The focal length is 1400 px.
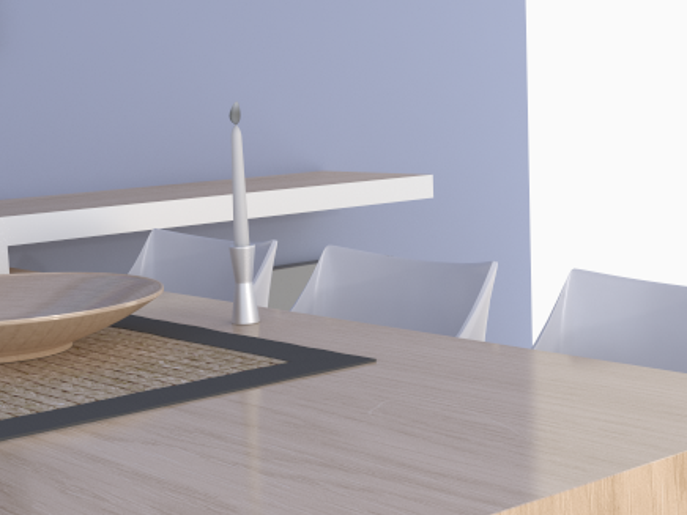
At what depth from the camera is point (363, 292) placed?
2.56 m

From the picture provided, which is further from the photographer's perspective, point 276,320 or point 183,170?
point 183,170

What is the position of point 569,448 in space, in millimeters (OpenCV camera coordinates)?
(226, 190, 1389)

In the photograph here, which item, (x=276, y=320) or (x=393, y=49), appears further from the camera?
(x=393, y=49)

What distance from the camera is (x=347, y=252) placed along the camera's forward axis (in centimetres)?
258

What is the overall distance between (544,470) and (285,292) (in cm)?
261

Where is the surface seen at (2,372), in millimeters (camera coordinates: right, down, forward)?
(-459, 155, 1882)

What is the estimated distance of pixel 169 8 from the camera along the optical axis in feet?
12.1

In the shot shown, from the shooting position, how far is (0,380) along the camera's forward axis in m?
1.83

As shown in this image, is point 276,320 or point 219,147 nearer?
point 276,320

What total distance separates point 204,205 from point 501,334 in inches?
64.9

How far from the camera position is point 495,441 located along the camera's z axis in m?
1.42

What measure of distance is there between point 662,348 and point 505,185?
8.29ft

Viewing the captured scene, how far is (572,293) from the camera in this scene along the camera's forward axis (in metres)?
2.14

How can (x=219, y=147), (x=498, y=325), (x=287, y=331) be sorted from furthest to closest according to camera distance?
(x=498, y=325) → (x=219, y=147) → (x=287, y=331)

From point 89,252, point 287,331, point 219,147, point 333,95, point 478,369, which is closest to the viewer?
point 478,369

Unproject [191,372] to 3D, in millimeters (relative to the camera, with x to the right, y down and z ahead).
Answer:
(-199, 151, 1832)

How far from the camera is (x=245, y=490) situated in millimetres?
1287

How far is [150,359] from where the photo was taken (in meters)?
1.93

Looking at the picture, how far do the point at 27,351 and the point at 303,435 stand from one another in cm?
61

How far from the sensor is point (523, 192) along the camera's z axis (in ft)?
15.2

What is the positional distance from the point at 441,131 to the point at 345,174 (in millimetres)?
592

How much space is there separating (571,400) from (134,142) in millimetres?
2256
